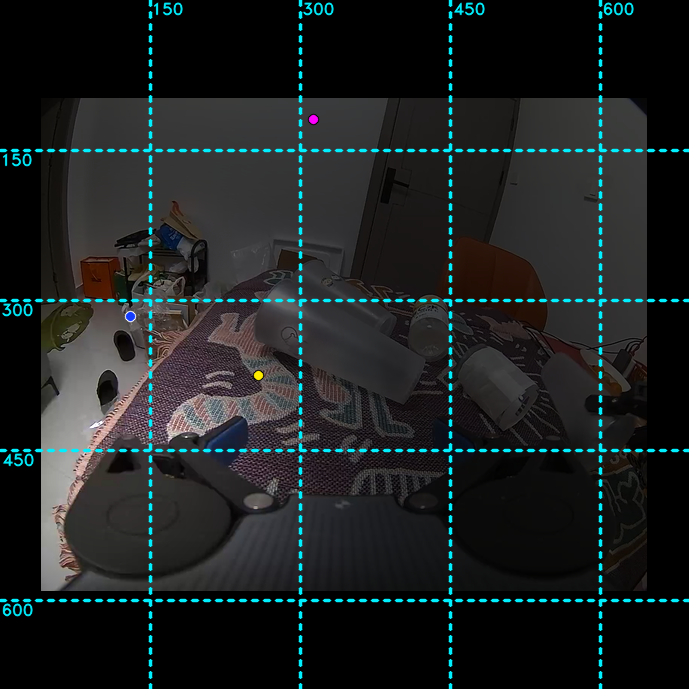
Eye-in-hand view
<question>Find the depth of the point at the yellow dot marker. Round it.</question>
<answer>30 cm</answer>
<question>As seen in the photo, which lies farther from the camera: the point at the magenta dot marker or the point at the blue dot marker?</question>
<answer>The point at the magenta dot marker</answer>
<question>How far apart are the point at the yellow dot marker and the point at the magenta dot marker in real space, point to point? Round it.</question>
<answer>167 cm</answer>
